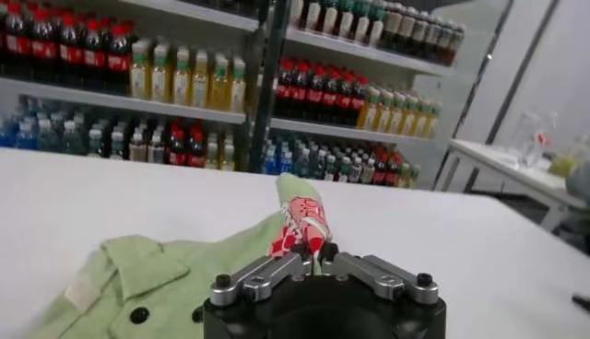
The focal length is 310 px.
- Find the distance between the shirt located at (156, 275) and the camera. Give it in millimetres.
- about 321 millimetres
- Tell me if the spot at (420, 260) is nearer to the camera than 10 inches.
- no
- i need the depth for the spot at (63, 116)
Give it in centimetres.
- about 119.4 centimetres
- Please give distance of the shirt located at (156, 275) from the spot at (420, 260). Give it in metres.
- about 0.364 metres
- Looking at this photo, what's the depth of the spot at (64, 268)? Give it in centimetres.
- about 30.3 centimetres
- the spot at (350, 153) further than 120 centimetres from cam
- yes
